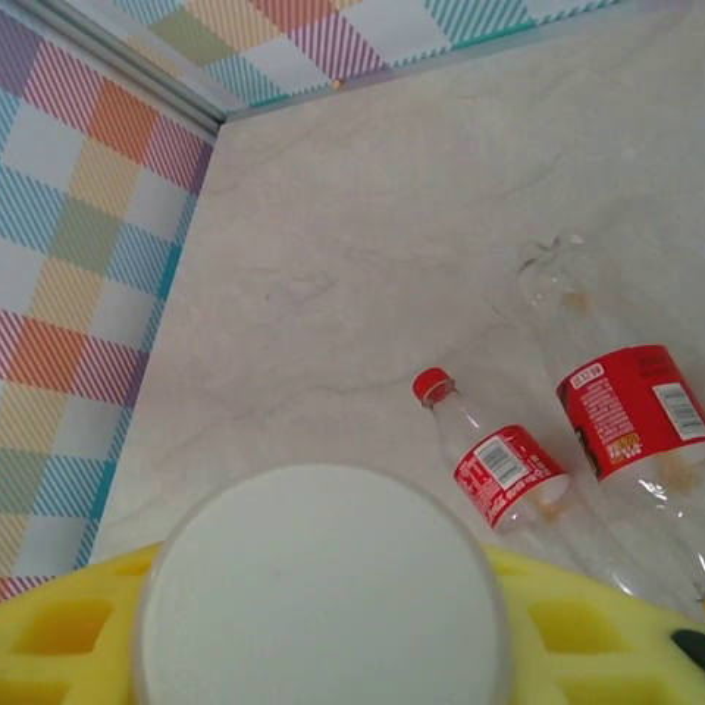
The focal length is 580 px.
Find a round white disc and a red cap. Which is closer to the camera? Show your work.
Round white disc: at (317, 583), depth ≈ 6.2 cm
Red cap: at (431, 378), depth ≈ 45.8 cm
Compare the depths: 6.2 < 45.8
Closer to the camera: round white disc
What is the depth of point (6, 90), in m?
0.711
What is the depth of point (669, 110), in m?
0.425
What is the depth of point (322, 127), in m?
0.699
